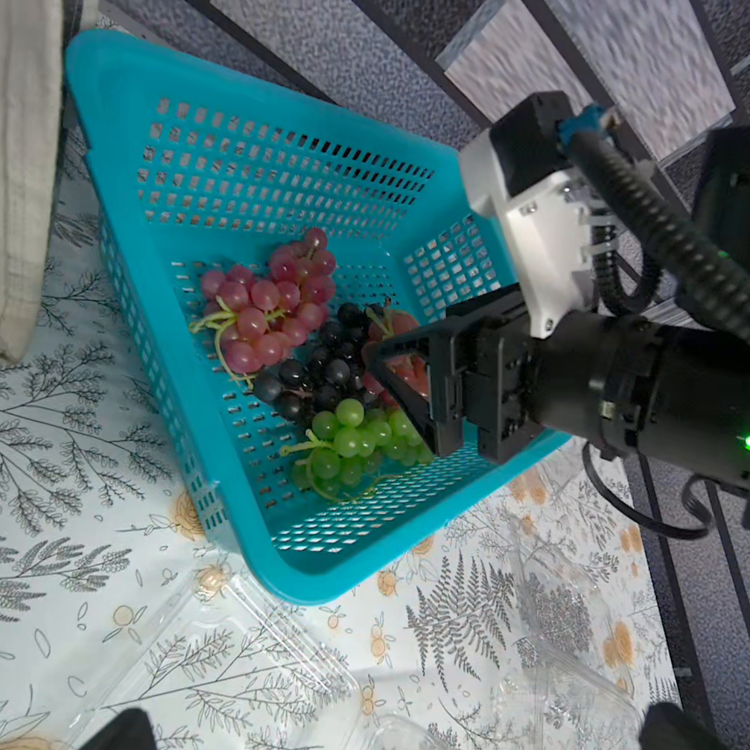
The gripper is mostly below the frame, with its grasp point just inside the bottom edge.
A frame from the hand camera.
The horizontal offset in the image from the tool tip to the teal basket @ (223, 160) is 10.4 cm to the left.
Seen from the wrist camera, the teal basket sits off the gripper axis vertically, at 9.3 cm up.
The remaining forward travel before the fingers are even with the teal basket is 29.0 cm.
